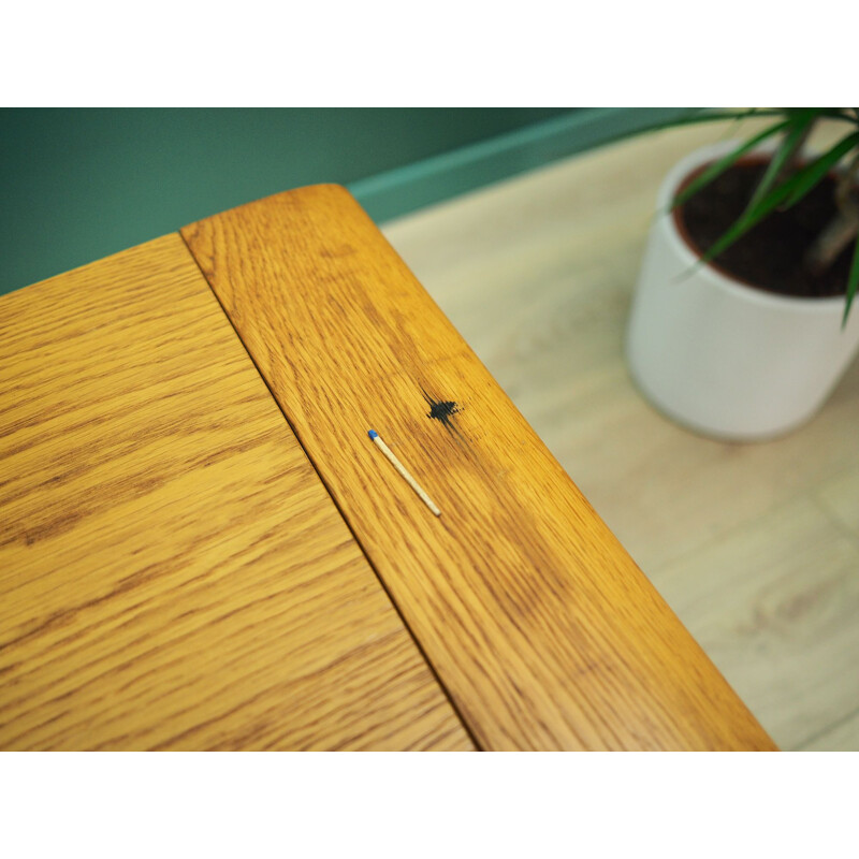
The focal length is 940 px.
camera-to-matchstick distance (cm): 33
